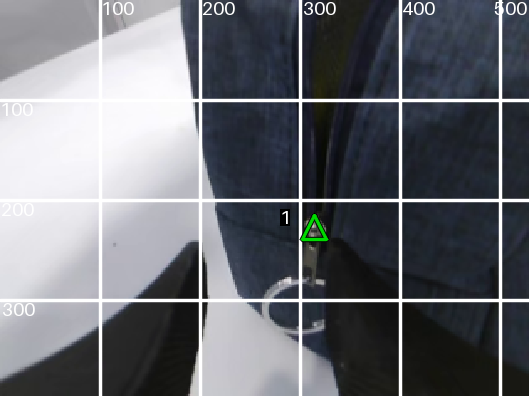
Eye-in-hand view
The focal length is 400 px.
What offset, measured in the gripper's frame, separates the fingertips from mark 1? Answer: 0.7 inches to the right, then 0.1 inches up, then 0.8 inches forward
